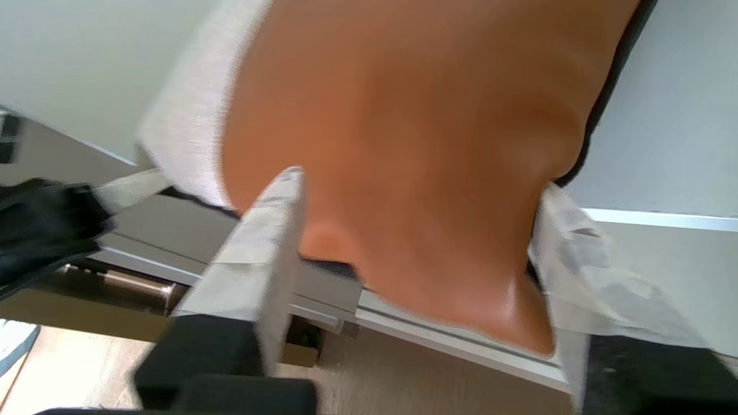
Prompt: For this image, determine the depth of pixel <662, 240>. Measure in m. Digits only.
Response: 0.586

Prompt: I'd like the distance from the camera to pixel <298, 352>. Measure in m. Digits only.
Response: 0.924

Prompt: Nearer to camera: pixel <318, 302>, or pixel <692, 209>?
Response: pixel <692, 209>

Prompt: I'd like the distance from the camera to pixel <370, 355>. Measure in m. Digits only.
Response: 0.874

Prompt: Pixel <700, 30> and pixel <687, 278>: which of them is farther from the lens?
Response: pixel <687, 278>

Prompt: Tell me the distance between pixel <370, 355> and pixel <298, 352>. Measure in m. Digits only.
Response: 0.172

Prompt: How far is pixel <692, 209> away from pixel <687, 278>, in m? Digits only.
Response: 0.479

